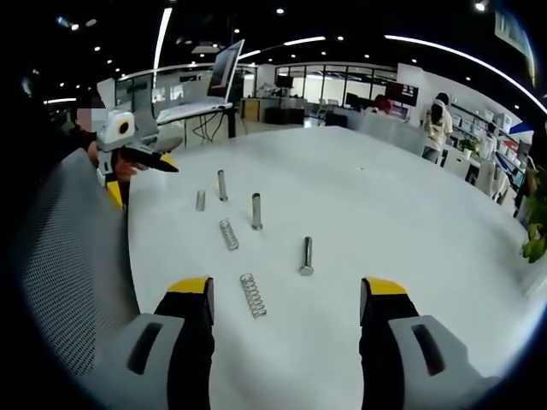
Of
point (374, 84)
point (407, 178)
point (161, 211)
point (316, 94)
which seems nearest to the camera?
point (161, 211)

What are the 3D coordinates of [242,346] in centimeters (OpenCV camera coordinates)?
(-3.7, 14.1, 13.1)

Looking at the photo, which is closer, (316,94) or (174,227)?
(174,227)

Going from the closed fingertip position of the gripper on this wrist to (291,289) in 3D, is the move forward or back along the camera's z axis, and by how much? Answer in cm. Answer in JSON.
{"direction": "forward", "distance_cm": 6.8}

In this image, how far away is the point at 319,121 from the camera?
5163mm

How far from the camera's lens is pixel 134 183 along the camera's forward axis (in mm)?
377

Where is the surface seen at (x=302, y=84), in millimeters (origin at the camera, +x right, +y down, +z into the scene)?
(752, -4089, 5365)

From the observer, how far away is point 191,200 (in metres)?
0.329

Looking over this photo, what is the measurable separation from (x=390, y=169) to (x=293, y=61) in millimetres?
6693

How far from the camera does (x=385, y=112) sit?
186.9cm

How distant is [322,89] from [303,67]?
1102 millimetres

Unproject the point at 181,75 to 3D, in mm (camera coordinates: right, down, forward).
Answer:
(-3168, -4024, 4122)

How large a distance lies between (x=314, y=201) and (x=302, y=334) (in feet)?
0.815

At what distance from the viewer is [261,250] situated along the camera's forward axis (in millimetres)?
240

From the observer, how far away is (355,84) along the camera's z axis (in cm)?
446.1

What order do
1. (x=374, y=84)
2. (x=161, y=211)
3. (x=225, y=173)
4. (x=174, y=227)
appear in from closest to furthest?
(x=174, y=227), (x=161, y=211), (x=225, y=173), (x=374, y=84)

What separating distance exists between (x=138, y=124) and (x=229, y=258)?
2431mm

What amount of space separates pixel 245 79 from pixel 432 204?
6554mm

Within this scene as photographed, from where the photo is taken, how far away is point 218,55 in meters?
0.622

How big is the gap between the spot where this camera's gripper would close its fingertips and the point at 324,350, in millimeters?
94

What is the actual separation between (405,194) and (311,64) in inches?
260.20

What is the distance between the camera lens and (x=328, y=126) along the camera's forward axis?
1.086 metres

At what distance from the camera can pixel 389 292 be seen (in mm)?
73

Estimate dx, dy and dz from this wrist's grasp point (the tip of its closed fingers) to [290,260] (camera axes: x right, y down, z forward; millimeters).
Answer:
(9, 16, 104)

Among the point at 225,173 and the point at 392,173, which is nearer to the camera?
the point at 225,173

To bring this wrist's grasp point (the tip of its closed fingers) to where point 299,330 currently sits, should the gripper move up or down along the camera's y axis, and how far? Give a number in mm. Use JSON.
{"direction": "down", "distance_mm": 71}

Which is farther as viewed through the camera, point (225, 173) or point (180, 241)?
point (225, 173)
